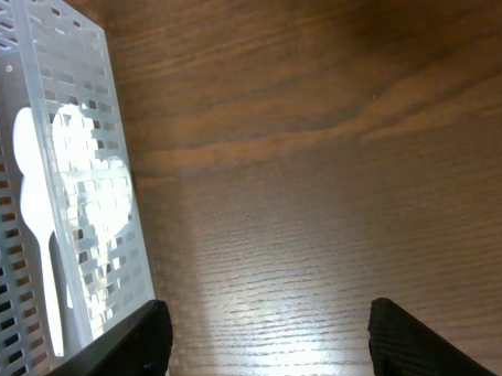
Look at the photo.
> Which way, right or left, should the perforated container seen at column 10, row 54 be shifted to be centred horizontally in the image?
right
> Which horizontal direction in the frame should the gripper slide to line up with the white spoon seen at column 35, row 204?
left
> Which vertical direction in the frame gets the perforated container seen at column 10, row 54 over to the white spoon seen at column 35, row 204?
down
